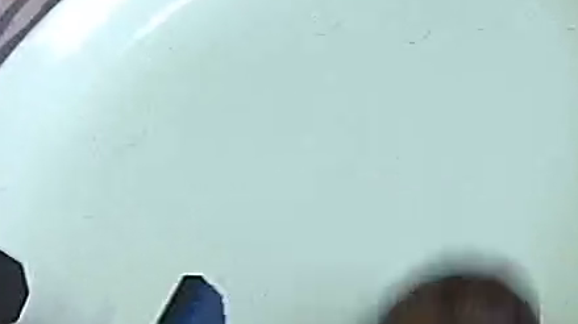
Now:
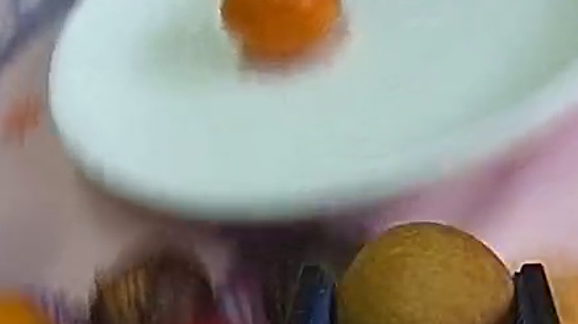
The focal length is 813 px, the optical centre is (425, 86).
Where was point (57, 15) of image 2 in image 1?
out of view
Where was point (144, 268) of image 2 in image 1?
out of view
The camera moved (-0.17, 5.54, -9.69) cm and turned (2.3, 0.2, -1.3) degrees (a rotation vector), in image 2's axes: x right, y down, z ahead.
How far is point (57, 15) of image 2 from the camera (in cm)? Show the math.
Same point in image 1: out of view, so can't triangulate
Estimated depth ~ 41.9 cm
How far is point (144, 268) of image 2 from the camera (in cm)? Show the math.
Same point in image 1: out of view, so can't triangulate
Estimated depth ~ 23.3 cm
